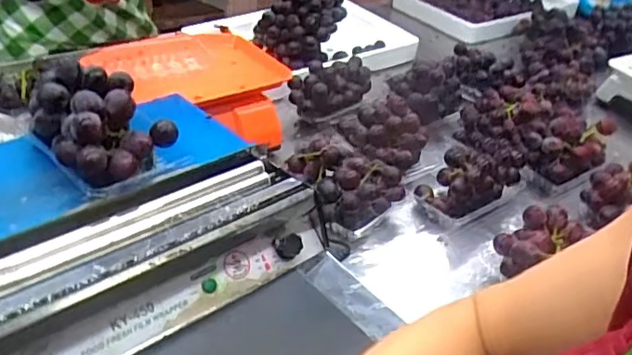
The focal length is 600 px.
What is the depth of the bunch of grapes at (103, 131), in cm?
60.4
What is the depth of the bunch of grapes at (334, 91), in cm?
104.3
